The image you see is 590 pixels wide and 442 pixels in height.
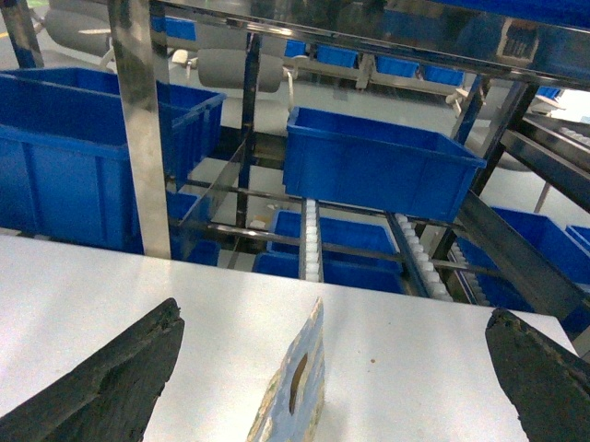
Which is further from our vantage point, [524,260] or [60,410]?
[524,260]

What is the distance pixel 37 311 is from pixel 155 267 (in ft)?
0.44

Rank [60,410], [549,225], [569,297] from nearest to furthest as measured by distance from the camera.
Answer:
1. [60,410]
2. [569,297]
3. [549,225]

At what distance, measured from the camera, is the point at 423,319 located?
0.49 metres

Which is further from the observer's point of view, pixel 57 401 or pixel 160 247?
pixel 160 247

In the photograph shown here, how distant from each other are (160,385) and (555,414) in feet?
0.30

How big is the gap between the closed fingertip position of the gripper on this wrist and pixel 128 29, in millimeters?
348

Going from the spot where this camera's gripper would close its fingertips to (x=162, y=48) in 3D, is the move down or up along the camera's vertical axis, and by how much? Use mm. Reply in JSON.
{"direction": "up", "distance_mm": 202}

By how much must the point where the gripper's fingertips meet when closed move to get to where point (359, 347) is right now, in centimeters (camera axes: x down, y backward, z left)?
(11.6, -33.9, -5.5)

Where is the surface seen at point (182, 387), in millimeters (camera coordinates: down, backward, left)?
(159, -375, 124)

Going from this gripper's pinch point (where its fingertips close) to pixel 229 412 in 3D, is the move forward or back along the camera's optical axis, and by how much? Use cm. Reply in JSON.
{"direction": "forward", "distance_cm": 26.2}

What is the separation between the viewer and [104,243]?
0.57 metres

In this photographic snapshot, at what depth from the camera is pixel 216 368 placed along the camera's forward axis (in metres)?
0.40

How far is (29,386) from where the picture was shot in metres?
0.36

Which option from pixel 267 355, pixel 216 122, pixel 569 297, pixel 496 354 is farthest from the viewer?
pixel 216 122

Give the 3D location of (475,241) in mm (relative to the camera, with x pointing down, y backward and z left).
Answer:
(26, -889, -408)

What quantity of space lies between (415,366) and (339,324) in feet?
0.33

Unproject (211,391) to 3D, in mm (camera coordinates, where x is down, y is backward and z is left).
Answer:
(164, -376, 95)

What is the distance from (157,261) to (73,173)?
0.576 feet

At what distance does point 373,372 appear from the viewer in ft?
1.37

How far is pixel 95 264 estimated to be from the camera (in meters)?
0.47

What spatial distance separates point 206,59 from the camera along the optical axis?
152.8 cm

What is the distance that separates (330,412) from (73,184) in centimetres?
45.7

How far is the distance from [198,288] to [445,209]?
654mm

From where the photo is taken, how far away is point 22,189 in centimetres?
53.1

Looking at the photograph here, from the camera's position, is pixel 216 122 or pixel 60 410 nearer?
pixel 60 410

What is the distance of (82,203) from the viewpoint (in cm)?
53.6
